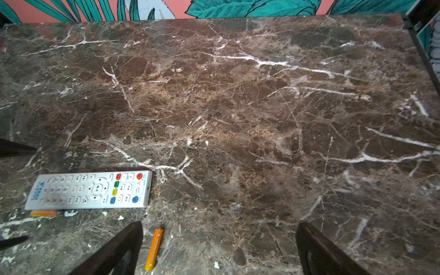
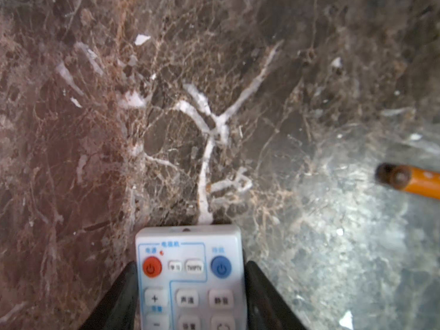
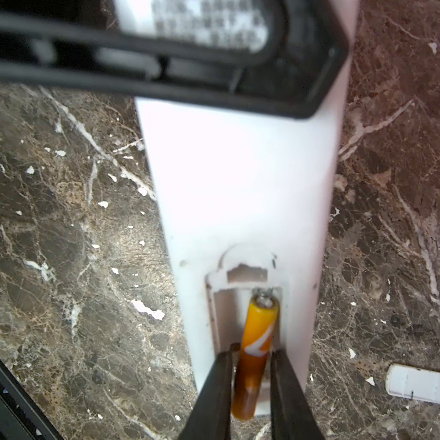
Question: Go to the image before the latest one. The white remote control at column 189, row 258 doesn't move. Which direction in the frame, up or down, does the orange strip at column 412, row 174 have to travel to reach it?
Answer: Down

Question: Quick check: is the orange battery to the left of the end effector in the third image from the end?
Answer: Yep

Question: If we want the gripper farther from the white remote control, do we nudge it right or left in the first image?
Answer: Right

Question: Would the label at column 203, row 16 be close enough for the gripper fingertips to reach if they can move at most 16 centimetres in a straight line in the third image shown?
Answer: Yep

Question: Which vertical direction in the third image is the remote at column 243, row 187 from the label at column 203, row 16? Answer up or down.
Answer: Down

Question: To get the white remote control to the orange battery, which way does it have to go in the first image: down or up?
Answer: Down

